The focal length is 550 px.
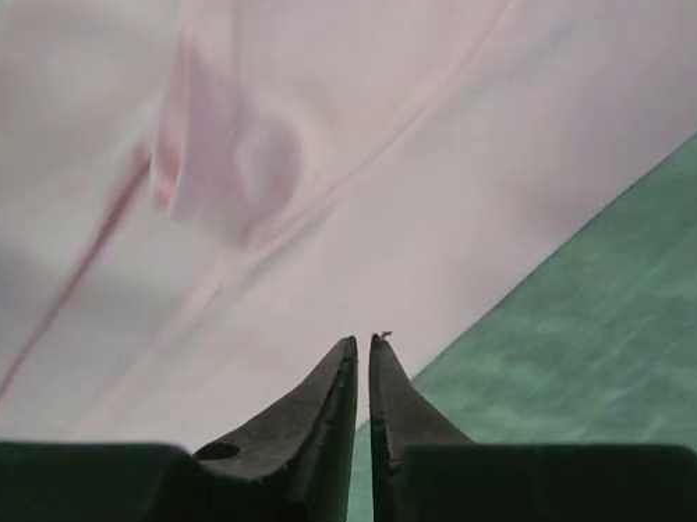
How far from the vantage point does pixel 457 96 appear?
0.738 ft

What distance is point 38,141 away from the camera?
0.875 feet

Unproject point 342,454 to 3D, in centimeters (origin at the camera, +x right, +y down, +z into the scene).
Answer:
(-0.1, 3.0, 8.4)

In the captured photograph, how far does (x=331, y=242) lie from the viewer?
0.839 feet

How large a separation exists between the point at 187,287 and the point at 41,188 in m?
0.084

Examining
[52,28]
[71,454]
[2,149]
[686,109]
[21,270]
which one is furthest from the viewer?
[21,270]

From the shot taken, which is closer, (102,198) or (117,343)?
(102,198)

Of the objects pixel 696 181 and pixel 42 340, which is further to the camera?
pixel 42 340

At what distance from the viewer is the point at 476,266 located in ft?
0.808

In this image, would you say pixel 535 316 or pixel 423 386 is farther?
pixel 423 386

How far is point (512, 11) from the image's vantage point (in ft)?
0.693

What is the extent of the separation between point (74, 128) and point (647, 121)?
0.820 feet

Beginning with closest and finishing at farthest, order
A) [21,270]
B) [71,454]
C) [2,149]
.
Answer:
[71,454], [2,149], [21,270]

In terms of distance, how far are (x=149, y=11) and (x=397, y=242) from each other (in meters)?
0.143

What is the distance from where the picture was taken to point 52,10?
245 mm

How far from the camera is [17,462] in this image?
35 mm

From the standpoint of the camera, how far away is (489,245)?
0.242m

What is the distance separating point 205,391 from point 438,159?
17.3 centimetres

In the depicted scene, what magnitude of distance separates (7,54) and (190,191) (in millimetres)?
99

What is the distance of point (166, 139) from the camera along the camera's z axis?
0.255 metres

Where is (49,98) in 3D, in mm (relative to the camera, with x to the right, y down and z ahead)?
(-135, -74, 259)

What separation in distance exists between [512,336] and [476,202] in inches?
2.63

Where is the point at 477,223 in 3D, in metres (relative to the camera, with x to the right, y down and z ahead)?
(0.057, -0.017, 0.240)
